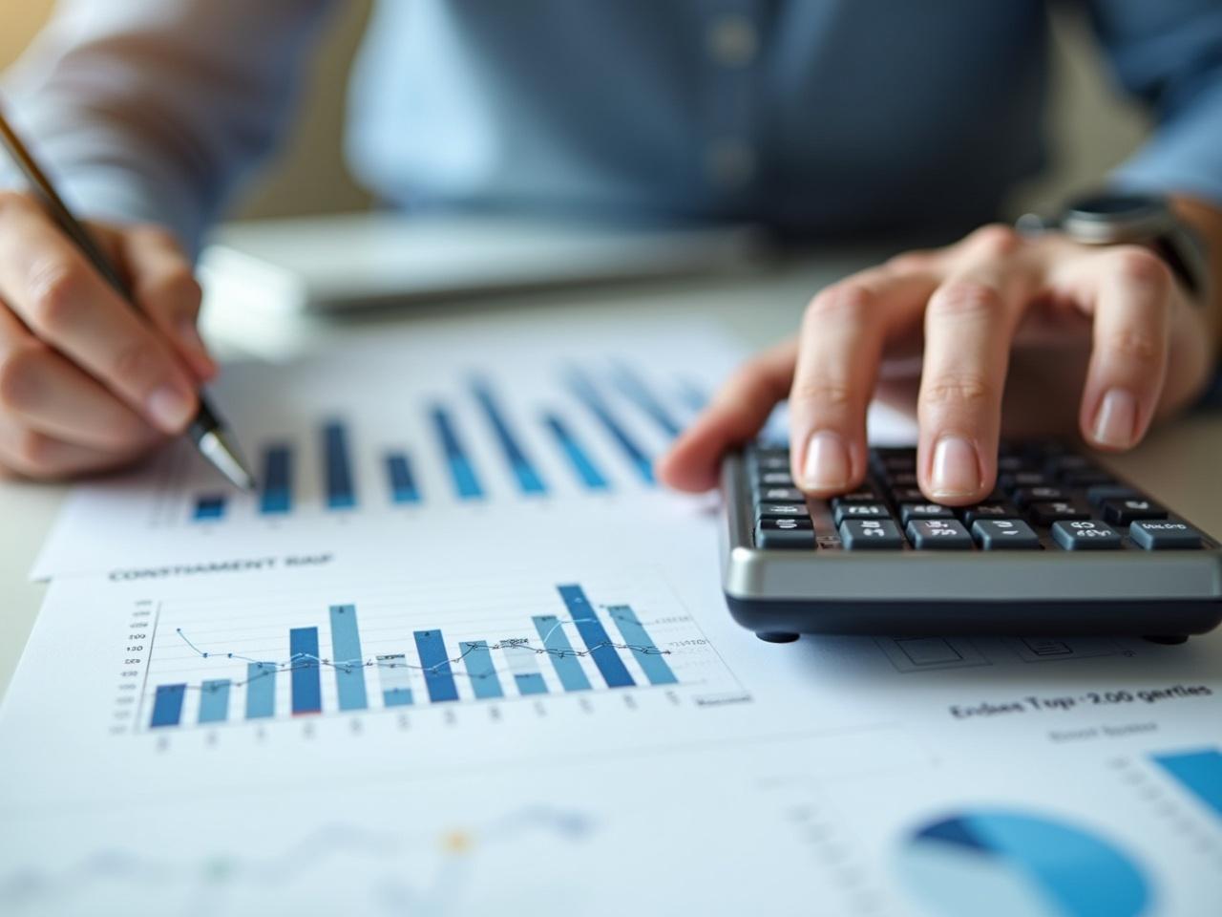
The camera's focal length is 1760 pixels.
Q1. Which of the two, the wristwatch or point (460,731), is further from the camera?
Options: the wristwatch | point (460,731)
A1. the wristwatch

Q2. Range to point (184,554)?
Options: 57.4in | 27.4in | 19.0in | 39.7in
A2. 19.0in

Q3. Can you measure the wristwatch near (1133,231) to the calculator key near (1165,535)?
Options: 6.9in | 14.1in
A3. 6.9in

Q4. Say the depth of the calculator key near (1165,535).
Options: 32.9in | 16.4in | 66.1in
A4. 16.4in

Q5. Give me the range from the camera to point (766,599).
Options: 16.2in | 26.1in | 6.2in | 10.0in
A5. 16.2in

